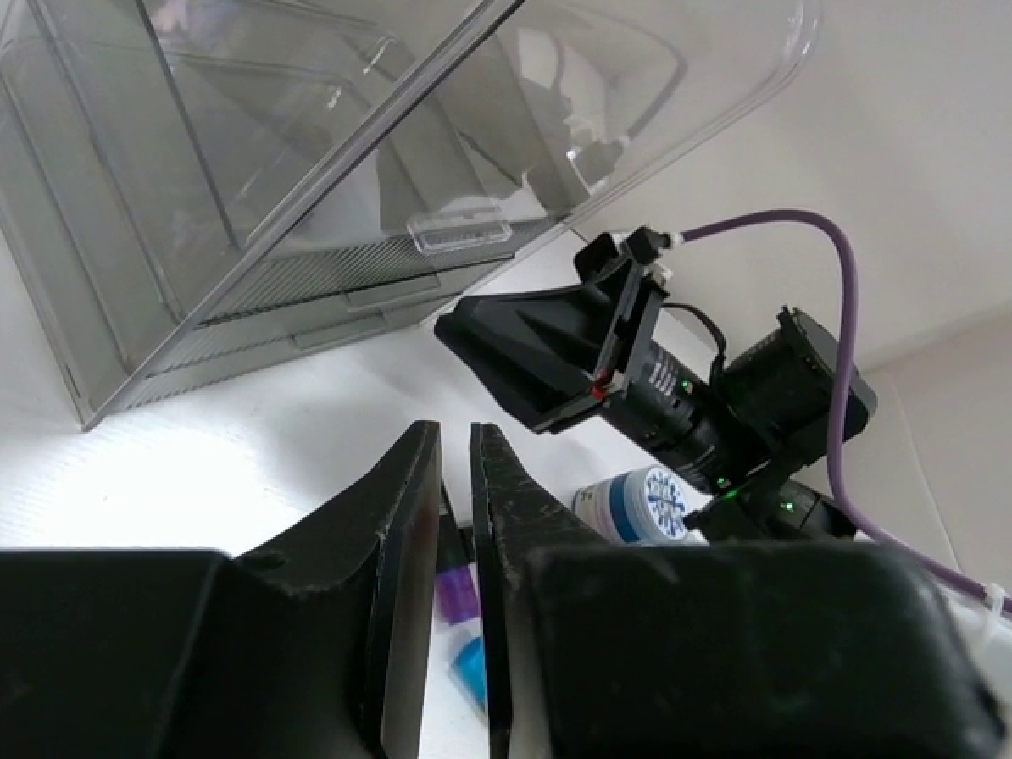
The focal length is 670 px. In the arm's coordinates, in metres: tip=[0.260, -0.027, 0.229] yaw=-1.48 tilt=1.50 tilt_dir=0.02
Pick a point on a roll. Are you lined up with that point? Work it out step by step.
Roll: at (643, 500)
Spot straight below the gripper: (119, 605)
Offset right in the image ≈ 0.311 m
Offset up in the image ≈ 0.109 m
Image right, in the arm's axes = (cos(yaw), sin(yaw)) = (cos(-1.48), sin(-1.48)) = (0.091, -0.996)
Image up, in the arm's axes = (-sin(yaw), cos(yaw)) = (0.996, 0.091)
Move = offset right · image right + offset up · image up = 0.311 · (0.091, -0.996) + 0.109 · (0.996, 0.091) = (0.137, -0.300) m
New position = tip + move = (0.260, -0.027) + (0.137, -0.300) = (0.397, -0.327) m
Distance to move = √(0.137² + (-0.300)²) = 0.330 m
Lined up (within 0.02 m)? 0.330 ≥ 0.02, so no
